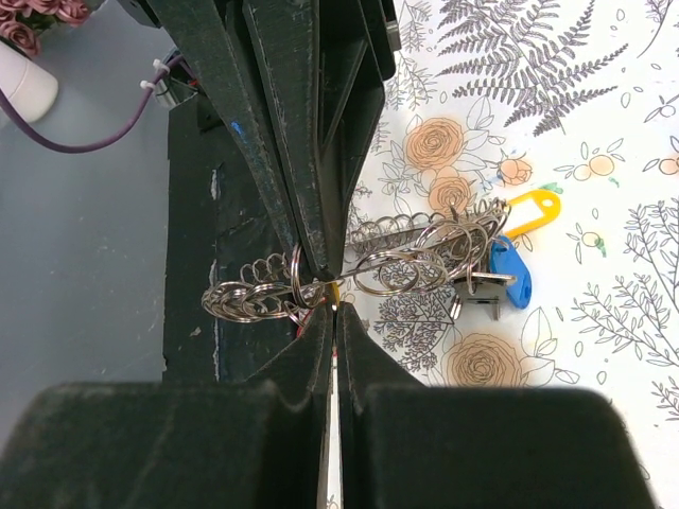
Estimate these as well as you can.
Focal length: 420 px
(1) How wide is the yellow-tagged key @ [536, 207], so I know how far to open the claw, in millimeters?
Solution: The physical width of the yellow-tagged key @ [536, 207] comes out to 21 mm.
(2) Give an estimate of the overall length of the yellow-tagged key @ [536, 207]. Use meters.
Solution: In the real world, the longest dimension of the yellow-tagged key @ [536, 207] is about 0.030 m.
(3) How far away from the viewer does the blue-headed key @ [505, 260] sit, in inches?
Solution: Relative to the camera, the blue-headed key @ [505, 260] sits at a depth of 8.6 in.
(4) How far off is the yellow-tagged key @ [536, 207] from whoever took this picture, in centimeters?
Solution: Looking through the camera, the yellow-tagged key @ [536, 207] is about 23.2 cm away.
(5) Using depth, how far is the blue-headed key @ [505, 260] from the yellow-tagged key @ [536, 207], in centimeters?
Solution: The 3D distance between the blue-headed key @ [505, 260] and the yellow-tagged key @ [536, 207] comes to 4.0 cm.
